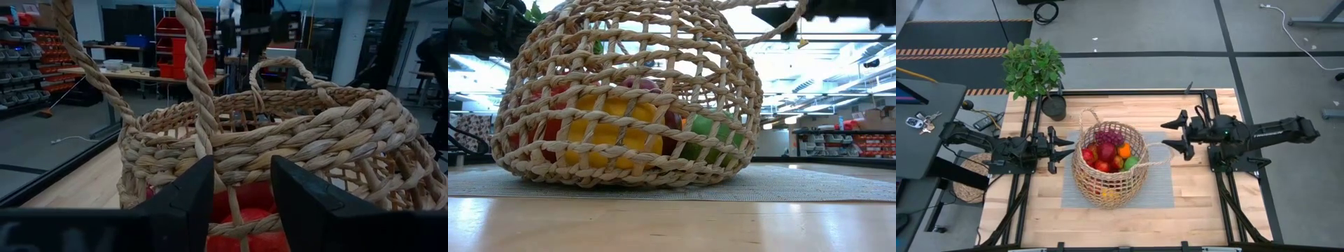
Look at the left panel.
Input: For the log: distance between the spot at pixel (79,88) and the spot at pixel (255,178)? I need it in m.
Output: approx. 4.384 meters
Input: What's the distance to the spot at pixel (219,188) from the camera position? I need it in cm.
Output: approx. 12.5 centimeters
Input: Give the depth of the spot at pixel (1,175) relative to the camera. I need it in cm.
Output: approx. 177.8 centimeters
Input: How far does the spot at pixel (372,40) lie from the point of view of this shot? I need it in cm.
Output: approx. 419.0 centimeters
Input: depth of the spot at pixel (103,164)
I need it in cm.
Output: approx. 50.1 centimeters
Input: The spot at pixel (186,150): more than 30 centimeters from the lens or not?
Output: nope
